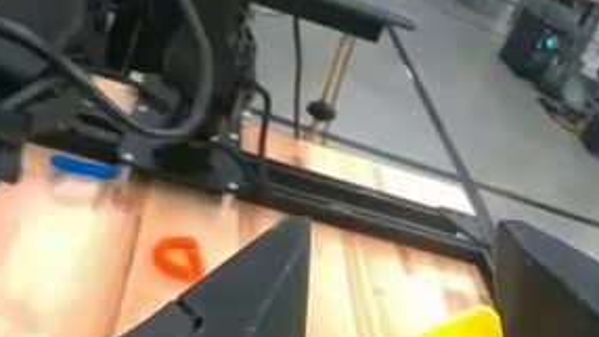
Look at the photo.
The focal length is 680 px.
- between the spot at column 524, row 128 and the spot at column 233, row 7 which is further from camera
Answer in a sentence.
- Of the spot at column 524, row 128 and the spot at column 233, row 7, the camera is farther from the spot at column 524, row 128.
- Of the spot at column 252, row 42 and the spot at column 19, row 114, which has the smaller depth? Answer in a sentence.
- Of the spot at column 252, row 42 and the spot at column 19, row 114, the one in front from the camera's view is the spot at column 19, row 114.
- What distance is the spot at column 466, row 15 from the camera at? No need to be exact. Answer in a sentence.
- The camera is separated from the spot at column 466, row 15 by 5.87 m.
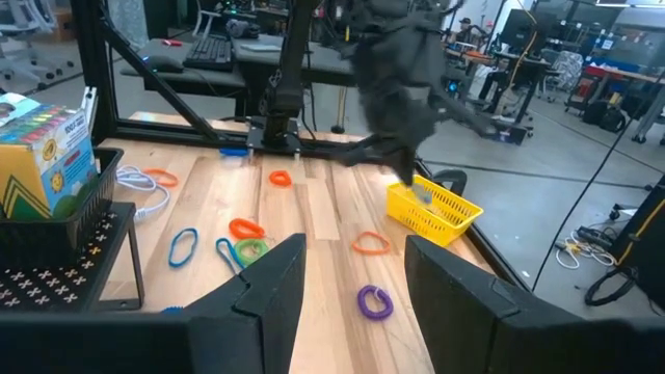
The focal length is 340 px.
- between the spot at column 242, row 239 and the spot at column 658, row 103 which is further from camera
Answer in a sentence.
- Of the spot at column 242, row 239 and the spot at column 658, row 103, the camera is farther from the spot at column 658, row 103.
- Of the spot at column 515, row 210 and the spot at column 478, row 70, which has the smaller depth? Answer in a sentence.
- Of the spot at column 515, row 210 and the spot at column 478, row 70, the one in front from the camera's view is the spot at column 515, row 210.
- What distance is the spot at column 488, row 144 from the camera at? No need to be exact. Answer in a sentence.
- The camera is separated from the spot at column 488, row 144 by 3.91 m.
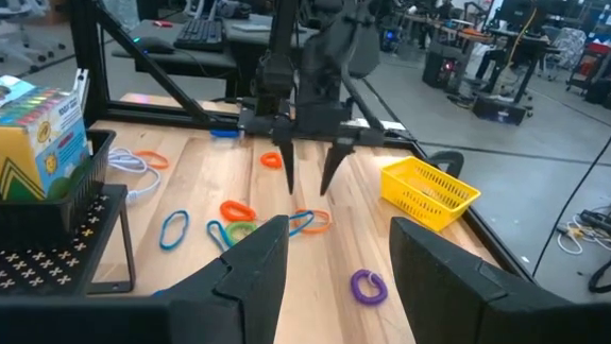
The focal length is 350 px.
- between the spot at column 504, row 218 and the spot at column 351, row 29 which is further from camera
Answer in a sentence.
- Of the spot at column 504, row 218 and the spot at column 351, row 29, the camera is farther from the spot at column 504, row 218.
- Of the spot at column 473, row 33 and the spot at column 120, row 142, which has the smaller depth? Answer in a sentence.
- Of the spot at column 473, row 33 and the spot at column 120, row 142, the one in front from the camera's view is the spot at column 120, row 142.
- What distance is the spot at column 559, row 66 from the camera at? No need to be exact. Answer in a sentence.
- The camera is separated from the spot at column 559, row 66 by 5.24 m.
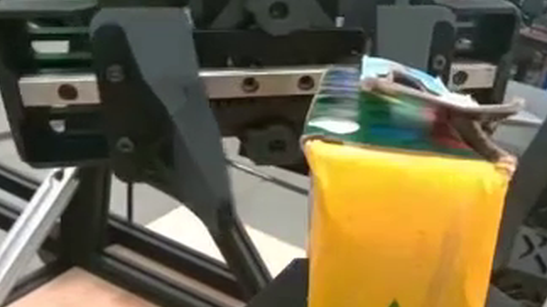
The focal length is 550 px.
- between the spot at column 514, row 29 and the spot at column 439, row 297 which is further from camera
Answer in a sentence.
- Of the spot at column 514, row 29 and the spot at column 439, row 297, the camera is farther from the spot at column 514, row 29.
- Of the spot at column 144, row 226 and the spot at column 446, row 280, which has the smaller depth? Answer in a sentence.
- Of the spot at column 144, row 226 and the spot at column 446, row 280, the one in front from the camera's view is the spot at column 446, row 280.
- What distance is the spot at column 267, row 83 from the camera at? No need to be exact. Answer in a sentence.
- The camera is separated from the spot at column 267, row 83 by 0.19 m.
